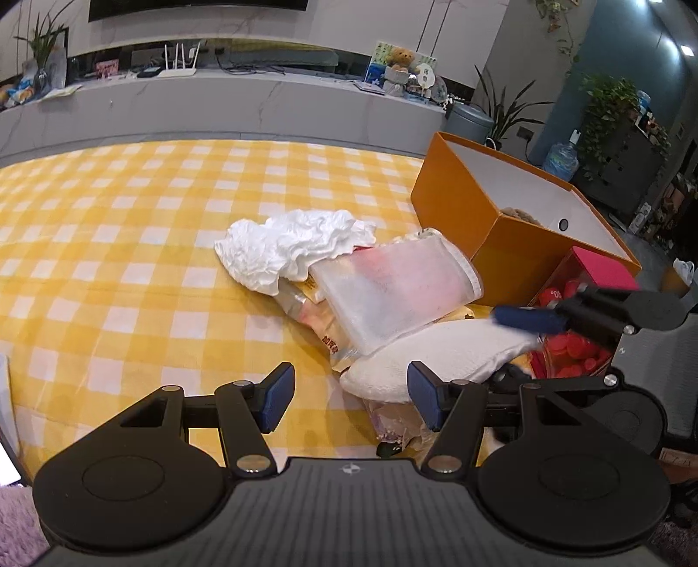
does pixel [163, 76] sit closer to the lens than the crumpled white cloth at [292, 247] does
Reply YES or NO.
NO

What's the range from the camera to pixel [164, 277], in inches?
Roughly 10.6 in from the viewpoint.

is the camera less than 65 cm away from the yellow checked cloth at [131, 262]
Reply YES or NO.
YES

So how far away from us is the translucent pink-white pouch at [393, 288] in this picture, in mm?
268 mm.

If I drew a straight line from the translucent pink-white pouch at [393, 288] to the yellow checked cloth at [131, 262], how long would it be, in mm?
Approximately 254 mm.

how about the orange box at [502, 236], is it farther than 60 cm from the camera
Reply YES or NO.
NO

